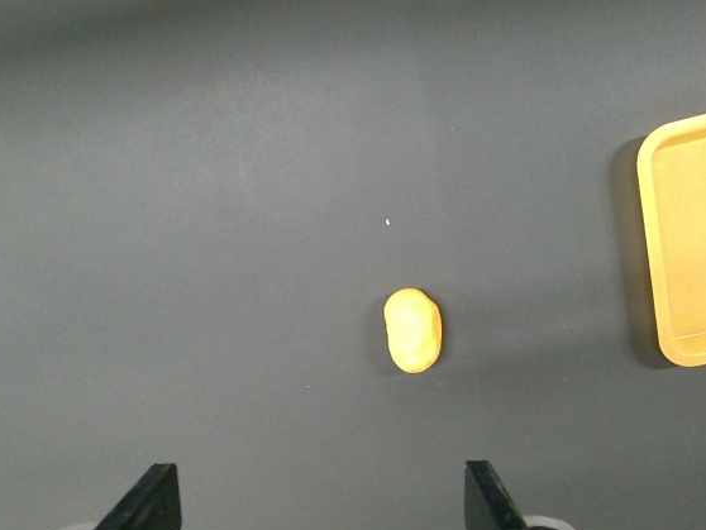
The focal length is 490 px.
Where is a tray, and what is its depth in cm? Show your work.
Location: (695, 161)
Edge pixels: (696, 117), (696, 364)
Size in the image = 364 - 117 = 247 px
Real size: about 26.2 cm
Depth = focal length * real size / size in the image = 490 * 26.2 / 247 = 52.0 cm
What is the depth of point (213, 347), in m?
0.601
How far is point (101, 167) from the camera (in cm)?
56.4
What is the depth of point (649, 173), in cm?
50.1
